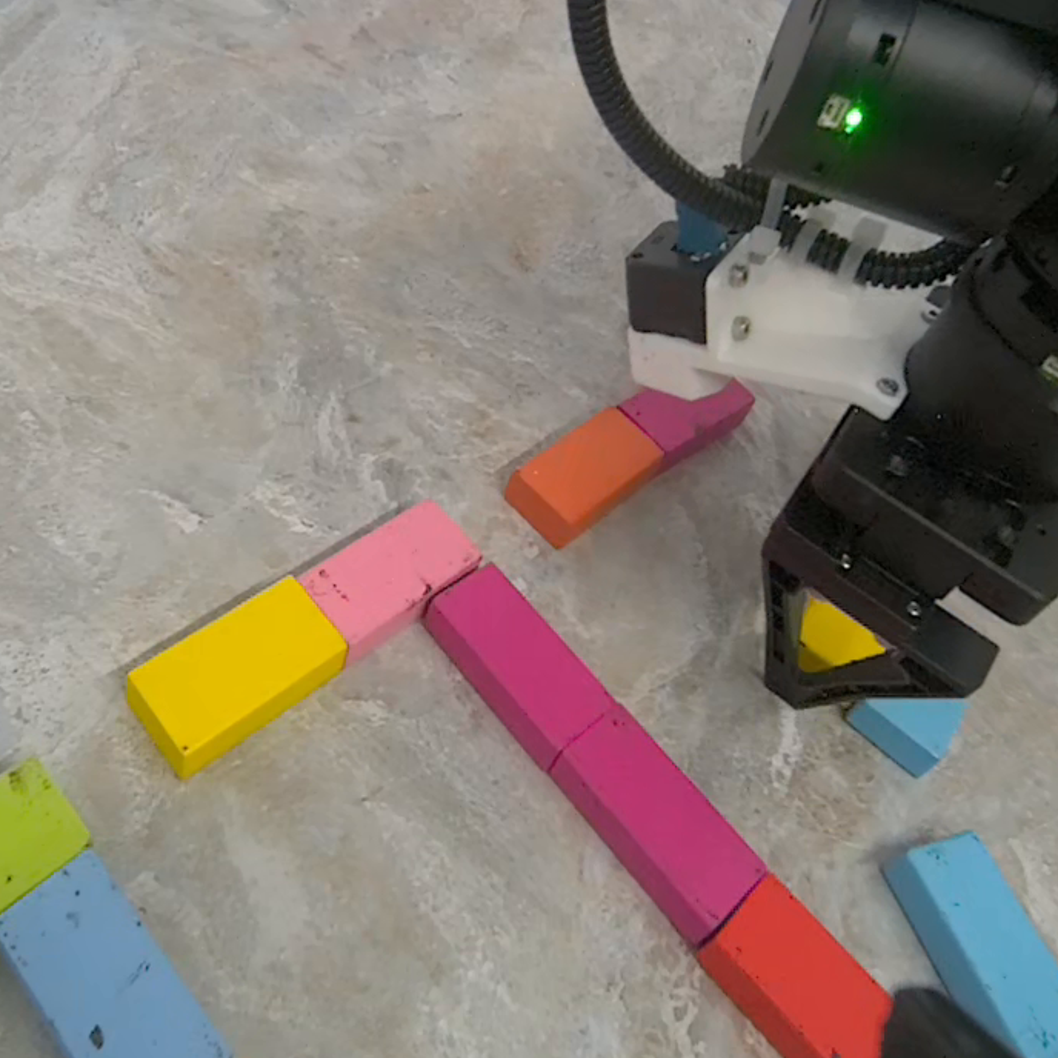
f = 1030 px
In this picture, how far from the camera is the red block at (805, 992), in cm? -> 28
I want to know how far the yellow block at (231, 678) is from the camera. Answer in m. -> 0.30
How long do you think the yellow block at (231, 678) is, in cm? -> 6
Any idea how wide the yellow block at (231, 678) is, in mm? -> 33
